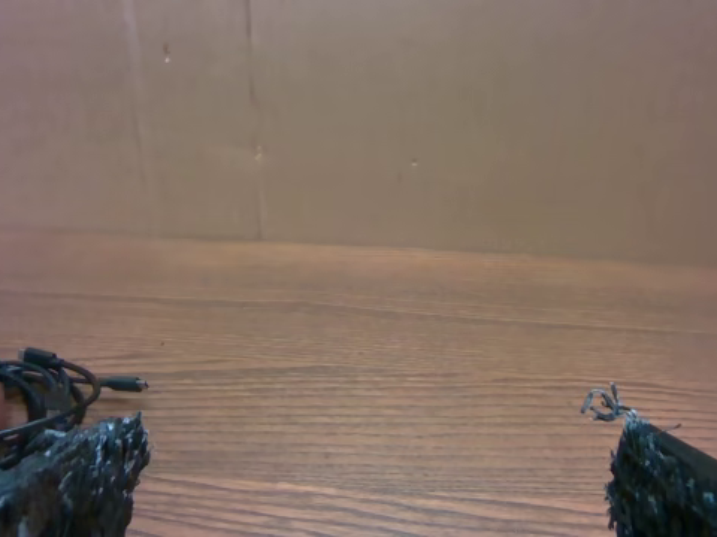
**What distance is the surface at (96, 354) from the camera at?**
41.8 cm

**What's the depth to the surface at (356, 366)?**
40.7 cm

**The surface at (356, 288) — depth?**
53.0 cm

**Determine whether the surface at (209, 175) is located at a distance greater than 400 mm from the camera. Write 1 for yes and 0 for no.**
1

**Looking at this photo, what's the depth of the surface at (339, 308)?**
49.4 cm

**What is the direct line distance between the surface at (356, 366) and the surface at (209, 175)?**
34.3 cm

